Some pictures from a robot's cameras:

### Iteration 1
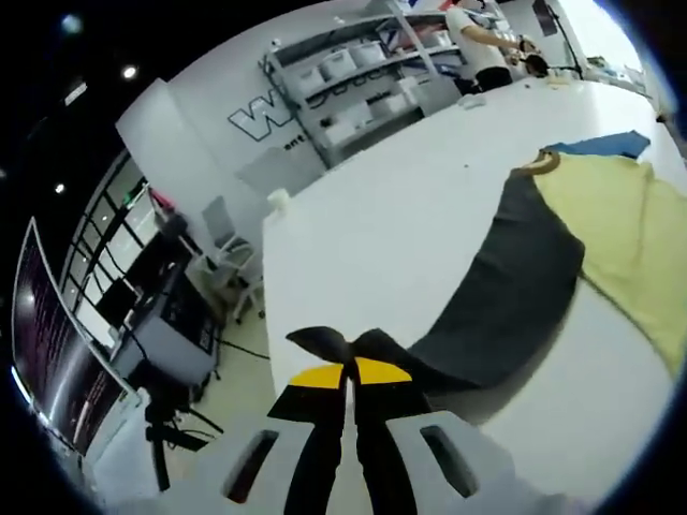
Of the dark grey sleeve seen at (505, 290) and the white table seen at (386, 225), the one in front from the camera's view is the dark grey sleeve.
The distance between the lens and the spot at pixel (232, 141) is 198.0cm.

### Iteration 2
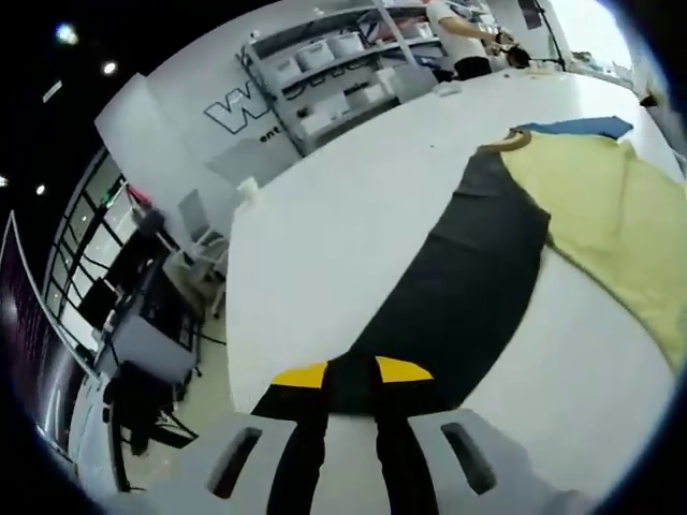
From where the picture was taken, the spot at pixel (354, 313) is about 21.7cm away.
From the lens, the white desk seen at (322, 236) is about 34.9cm away.

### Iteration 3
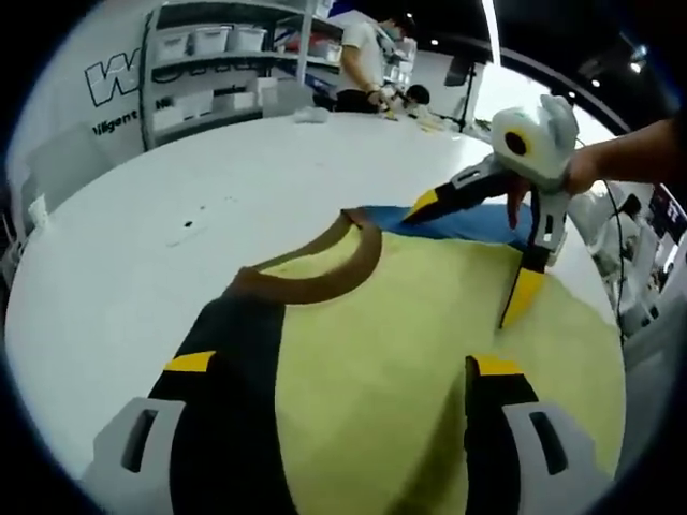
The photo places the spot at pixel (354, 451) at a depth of 8.3cm.

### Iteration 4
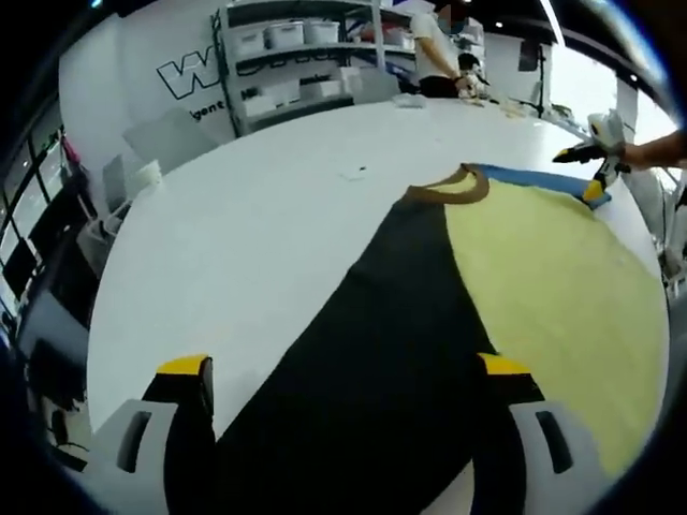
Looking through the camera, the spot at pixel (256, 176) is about 35.1cm away.
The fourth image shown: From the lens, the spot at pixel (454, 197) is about 23.2cm away.

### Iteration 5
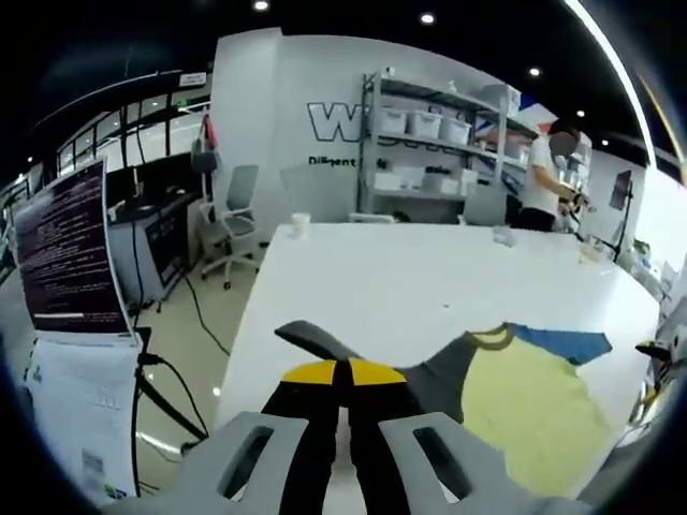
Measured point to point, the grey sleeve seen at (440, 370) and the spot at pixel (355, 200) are 244.3cm apart.
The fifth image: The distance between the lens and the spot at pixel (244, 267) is 207.1cm.
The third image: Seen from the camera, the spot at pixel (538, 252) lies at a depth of 13.4cm.
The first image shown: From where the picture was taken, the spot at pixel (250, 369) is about 140.0cm away.
